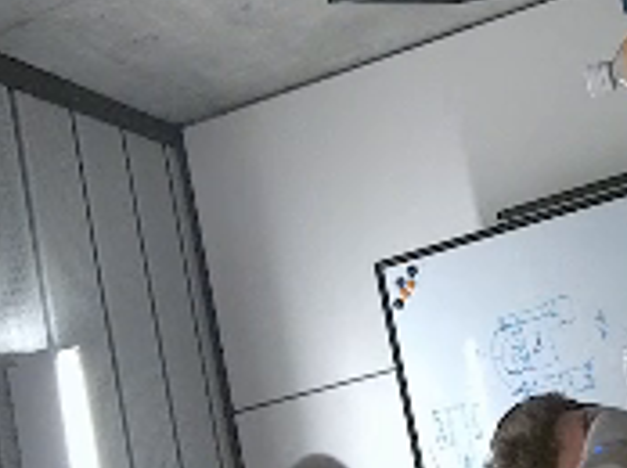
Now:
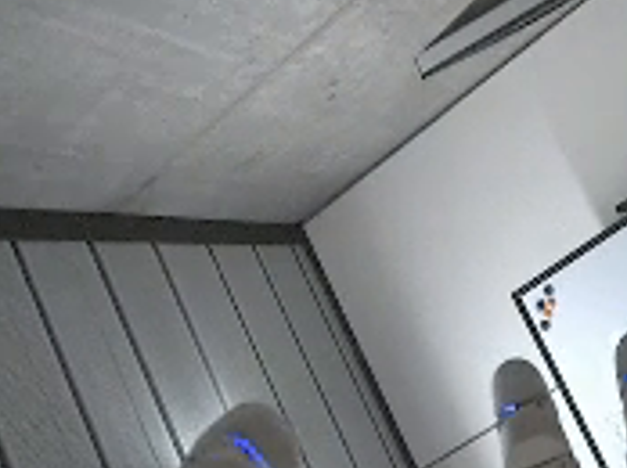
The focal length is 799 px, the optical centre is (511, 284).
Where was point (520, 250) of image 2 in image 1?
[395, 223]
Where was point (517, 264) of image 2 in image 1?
[388, 236]
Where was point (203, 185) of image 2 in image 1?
[83, 48]
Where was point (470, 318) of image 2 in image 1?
[328, 275]
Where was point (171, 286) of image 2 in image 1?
[17, 139]
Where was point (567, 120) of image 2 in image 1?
[475, 116]
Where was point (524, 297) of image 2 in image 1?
[386, 270]
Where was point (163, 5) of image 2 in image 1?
out of view
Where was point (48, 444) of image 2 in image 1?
out of view
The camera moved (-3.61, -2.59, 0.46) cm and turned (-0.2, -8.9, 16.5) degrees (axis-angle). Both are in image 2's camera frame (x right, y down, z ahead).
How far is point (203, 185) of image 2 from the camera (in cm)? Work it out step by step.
Match in image 1: (83, 48)
Lens distortion: small, but non-square pixels can throw off triangulation
Depth ≈ 213.3 cm
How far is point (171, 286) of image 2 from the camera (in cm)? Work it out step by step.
Match in image 1: (17, 139)
Lens distortion: small, but non-square pixels can throw off triangulation
Depth ≈ 205.6 cm
